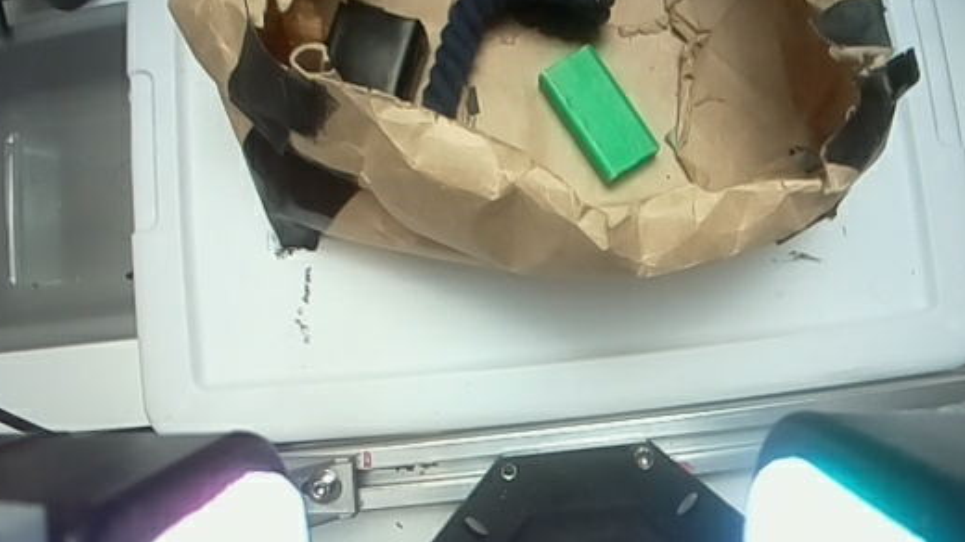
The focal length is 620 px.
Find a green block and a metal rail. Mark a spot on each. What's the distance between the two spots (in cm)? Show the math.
Green block: pixel (596, 112), depth ≈ 28.5 cm
Metal rail: pixel (427, 477), depth ≈ 28.8 cm
Gap in the image plane ≈ 18.9 cm
Depth gap = 28.8 − 28.5 = 0.3 cm
Distance = √(gap in the image plane² + depth gap²) = √(18.9² + 0.3²) = 18.9 cm
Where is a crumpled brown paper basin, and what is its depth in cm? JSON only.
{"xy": [501, 197], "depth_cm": 17.9}
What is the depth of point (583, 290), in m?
0.292
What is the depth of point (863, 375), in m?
0.284
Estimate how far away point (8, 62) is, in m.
0.324
